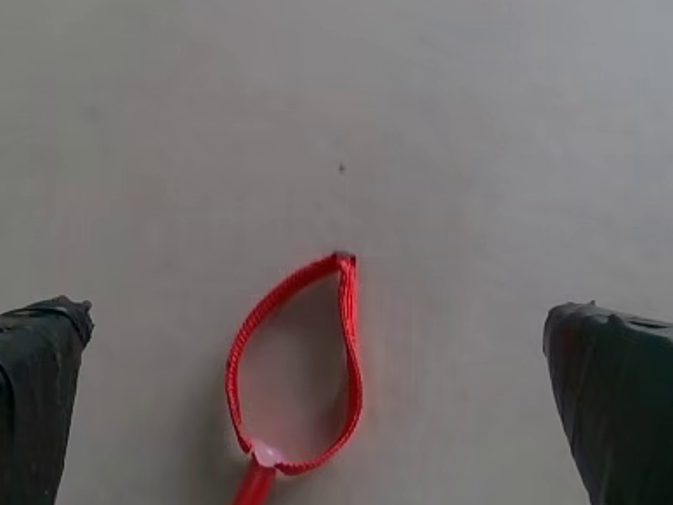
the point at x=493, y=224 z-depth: 169 mm
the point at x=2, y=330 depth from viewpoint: 77 mm
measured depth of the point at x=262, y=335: 158 mm
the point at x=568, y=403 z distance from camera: 99 mm
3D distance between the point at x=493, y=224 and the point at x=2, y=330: 121 mm
